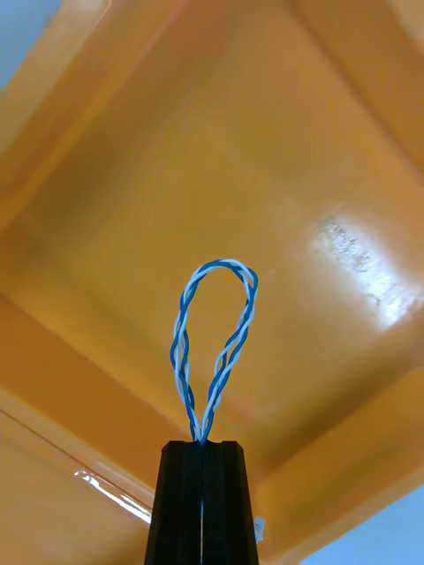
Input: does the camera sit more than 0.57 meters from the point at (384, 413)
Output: nope
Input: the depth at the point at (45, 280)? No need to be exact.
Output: ~0.26 meters
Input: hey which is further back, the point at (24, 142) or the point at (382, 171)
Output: the point at (382, 171)
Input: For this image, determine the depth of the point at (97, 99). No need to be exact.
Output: ~0.21 meters
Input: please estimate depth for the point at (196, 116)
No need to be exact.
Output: ~0.22 meters
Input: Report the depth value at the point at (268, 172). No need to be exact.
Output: ~0.23 meters
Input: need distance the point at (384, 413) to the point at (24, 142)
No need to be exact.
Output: ~0.32 meters
